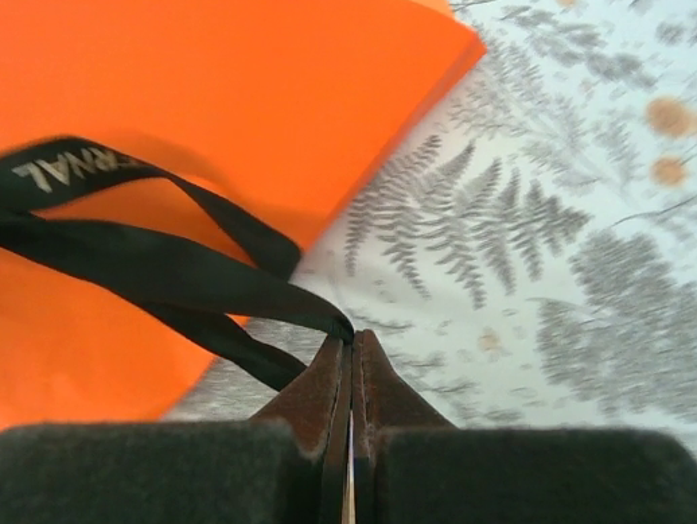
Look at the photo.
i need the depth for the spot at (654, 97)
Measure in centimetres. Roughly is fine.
34
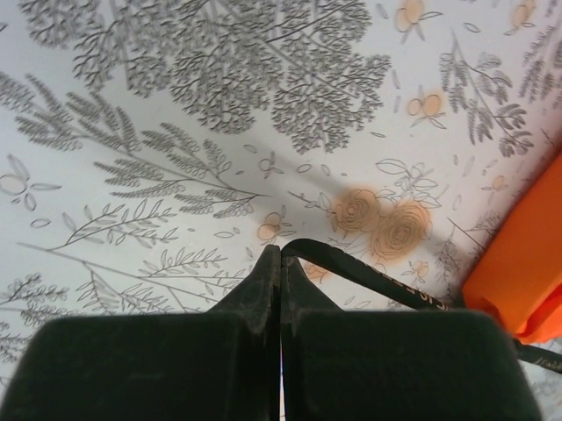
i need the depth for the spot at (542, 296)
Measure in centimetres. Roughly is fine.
21
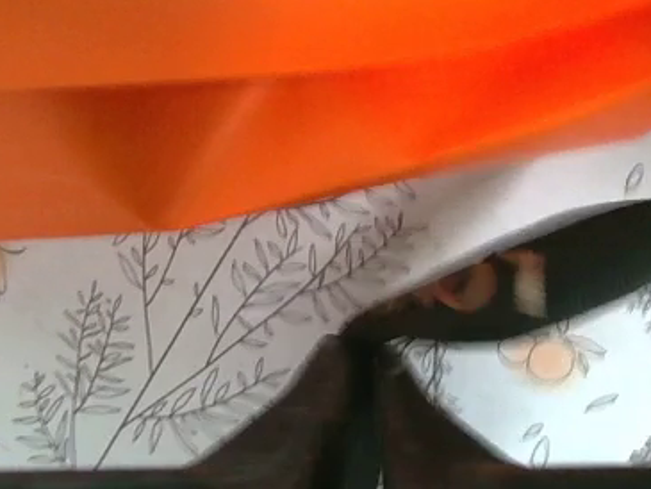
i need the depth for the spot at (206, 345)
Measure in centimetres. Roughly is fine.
16
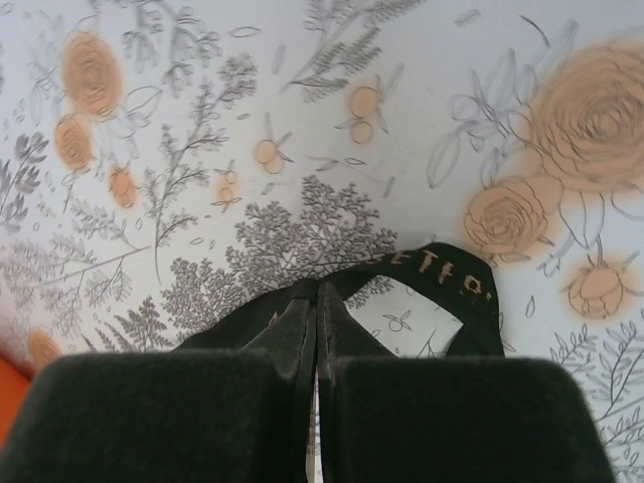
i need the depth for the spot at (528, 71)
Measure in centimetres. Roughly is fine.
12
